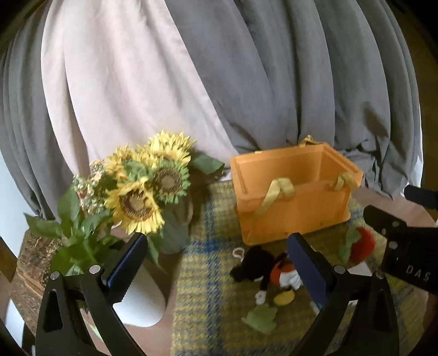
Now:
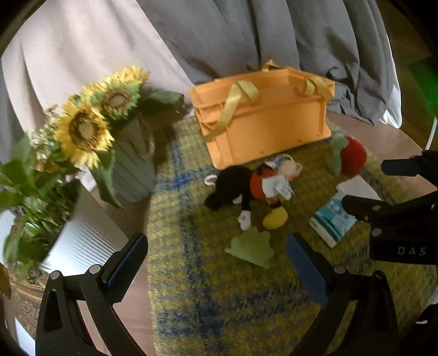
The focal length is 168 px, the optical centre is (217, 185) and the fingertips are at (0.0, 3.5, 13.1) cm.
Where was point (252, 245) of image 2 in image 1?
[262, 319]
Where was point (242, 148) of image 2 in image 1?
[270, 230]
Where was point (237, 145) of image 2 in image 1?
[266, 226]
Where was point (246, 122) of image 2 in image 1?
[277, 208]
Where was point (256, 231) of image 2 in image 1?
[268, 306]
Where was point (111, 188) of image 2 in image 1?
[156, 256]
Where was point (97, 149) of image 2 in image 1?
[147, 225]
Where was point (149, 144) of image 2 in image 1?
[189, 210]
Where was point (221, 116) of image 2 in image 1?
[258, 208]
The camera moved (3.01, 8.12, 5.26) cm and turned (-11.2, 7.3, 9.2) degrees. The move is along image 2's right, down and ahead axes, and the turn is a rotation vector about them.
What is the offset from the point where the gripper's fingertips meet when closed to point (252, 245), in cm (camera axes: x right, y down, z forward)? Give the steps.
In image 1: (262, 319)
Lens distortion: too large to triangulate
Estimated depth ≈ 17.6 cm
Right of the camera ≈ 3.9 cm
Down from the camera ≈ 6.6 cm
From the fingertips = (right, down, depth) - fingertips = (3.9, 6.6, 17.6) - (0.0, 3.5, 13.1) = (3.9, 3.1, 4.5) cm
Would closing now pinch that exact spot? no
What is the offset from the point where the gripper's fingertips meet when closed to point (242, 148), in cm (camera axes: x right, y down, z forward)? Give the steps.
In image 1: (270, 230)
Lens distortion: small
Without the rotation = (270, 230) rotated by (11.2, -7.3, -9.2) degrees = (250, 189)
Parallax in y = 189 - 148 = 41 px
Pixels from centre = 189 - 185 = 4 px
Depth = (focal length * move down - pixels from centre * move ahead) / parallax = (168 * 8.12 - 4 * 5.26) / 41 = (1364.16 - 21.04) / 41 = 1343.12 / 41 = 32.8 cm
Right of the camera ≈ 5.2 cm
Down from the camera ≈ -7.3 cm
From the fingertips = (right, down, depth) - fingertips = (5.2, -7.3, 32.8) - (0.0, 3.5, 13.1) = (5.2, -10.8, 19.7) cm
Would closing now pinch that exact spot? no
